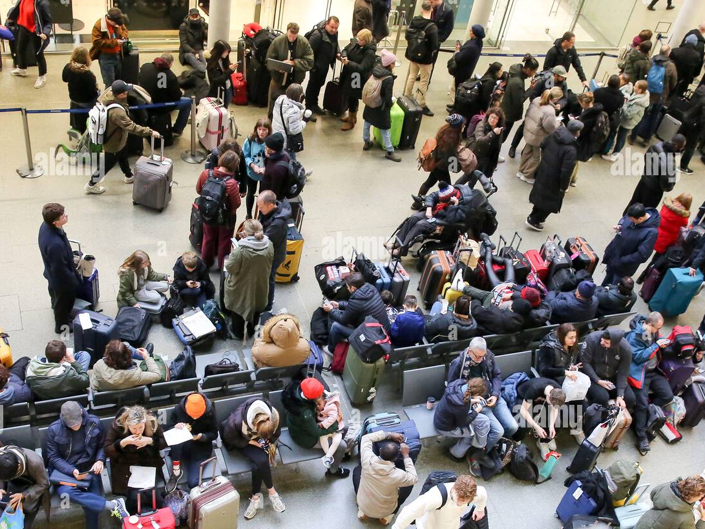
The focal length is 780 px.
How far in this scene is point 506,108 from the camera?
12215 millimetres

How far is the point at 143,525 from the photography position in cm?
629

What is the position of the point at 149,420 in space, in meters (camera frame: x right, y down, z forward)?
(-1.66, 1.27, 6.38)

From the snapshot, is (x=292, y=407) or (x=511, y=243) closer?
(x=292, y=407)

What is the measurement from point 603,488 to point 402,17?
10.8 meters

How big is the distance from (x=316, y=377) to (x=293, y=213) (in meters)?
2.76

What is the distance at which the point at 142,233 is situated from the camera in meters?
9.89

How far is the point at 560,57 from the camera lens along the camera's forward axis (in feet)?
42.7

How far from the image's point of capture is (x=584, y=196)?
12.4m

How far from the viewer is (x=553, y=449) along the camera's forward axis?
25.7 ft

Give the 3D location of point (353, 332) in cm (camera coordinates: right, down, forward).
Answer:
(1, 68, 785)

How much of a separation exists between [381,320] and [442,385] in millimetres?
927

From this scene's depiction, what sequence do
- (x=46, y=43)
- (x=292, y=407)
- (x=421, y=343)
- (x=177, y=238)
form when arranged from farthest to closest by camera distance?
(x=46, y=43)
(x=177, y=238)
(x=421, y=343)
(x=292, y=407)

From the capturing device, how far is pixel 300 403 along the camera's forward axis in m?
6.98

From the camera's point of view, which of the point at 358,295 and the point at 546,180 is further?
the point at 546,180

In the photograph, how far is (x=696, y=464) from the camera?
8262 millimetres

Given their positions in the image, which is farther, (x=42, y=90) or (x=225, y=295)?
(x=42, y=90)

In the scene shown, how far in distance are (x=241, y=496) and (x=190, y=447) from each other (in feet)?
2.43

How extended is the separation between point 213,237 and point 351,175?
3319 millimetres

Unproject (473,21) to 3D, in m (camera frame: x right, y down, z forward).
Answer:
(2.43, -4.85, 15.72)

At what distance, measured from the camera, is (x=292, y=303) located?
364 inches

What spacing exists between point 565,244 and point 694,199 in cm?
379

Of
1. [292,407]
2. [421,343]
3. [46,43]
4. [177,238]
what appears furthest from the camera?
[46,43]
